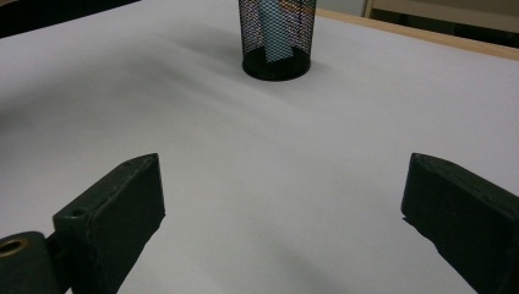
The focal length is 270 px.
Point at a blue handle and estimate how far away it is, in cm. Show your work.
Pixel: (273, 32)
Endpoints: (264, 31), (285, 27)
Apparent size = sqrt((285 - 264)**2 + (31 - 27)**2) = 21 px
Real size ~ 2.1 cm
Distance = focal length * real size / apparent size = 270 * 2.1 / 21 = 27.0 cm
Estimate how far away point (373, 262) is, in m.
0.15
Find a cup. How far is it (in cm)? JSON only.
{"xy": [245, 30], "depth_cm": 27.8}
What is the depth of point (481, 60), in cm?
31.2
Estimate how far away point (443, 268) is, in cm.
14.7
